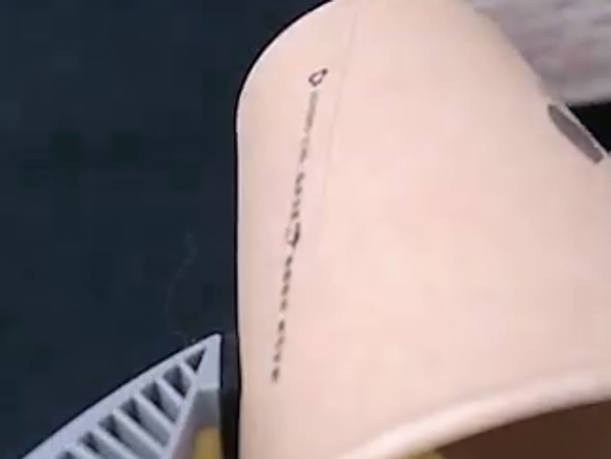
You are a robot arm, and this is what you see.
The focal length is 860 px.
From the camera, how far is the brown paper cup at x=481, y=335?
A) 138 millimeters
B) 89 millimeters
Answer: B
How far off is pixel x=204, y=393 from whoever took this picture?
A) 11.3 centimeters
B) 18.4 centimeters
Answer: A
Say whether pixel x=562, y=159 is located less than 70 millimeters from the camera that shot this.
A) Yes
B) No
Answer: B
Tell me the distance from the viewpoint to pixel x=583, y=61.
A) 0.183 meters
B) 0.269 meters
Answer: B
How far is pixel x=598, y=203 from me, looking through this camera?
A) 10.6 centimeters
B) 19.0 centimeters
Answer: A
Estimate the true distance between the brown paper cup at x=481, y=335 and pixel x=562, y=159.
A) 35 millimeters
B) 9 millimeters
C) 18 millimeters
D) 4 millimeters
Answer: A
